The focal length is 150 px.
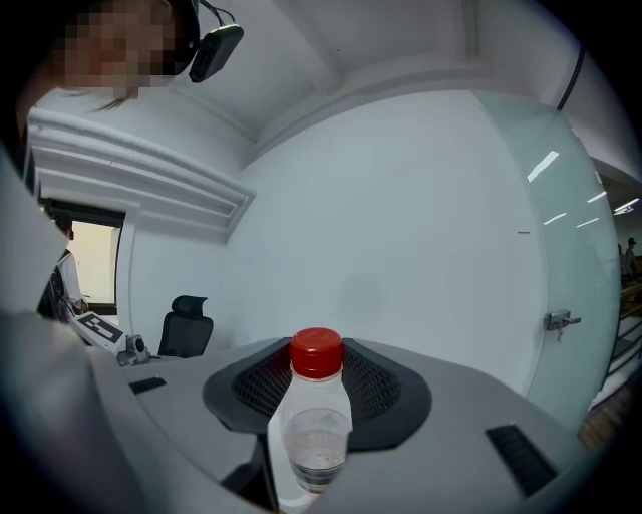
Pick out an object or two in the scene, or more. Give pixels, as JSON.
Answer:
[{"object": "bottle", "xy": [319, 423]}]

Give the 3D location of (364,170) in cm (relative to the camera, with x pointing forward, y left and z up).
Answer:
(80.1, -25.9, 53.6)

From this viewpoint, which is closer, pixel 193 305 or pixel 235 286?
pixel 193 305

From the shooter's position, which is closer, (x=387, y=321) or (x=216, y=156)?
(x=387, y=321)

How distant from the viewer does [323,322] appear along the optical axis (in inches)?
33.06

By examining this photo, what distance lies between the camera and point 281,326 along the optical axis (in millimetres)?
983

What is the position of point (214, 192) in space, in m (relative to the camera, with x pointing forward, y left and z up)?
(1.109, 0.937, 0.603)

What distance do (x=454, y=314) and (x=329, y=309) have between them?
633 mm

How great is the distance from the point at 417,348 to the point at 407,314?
0.589ft

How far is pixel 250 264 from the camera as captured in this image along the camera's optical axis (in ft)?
3.944

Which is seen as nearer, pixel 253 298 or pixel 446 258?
pixel 446 258

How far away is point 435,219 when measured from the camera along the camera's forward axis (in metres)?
0.610

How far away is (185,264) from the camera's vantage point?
111.8 cm

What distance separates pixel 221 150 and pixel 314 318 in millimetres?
1950

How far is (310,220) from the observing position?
950mm

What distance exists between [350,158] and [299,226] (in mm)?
558

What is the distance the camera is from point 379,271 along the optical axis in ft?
2.371

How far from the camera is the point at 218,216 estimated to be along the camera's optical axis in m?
1.392
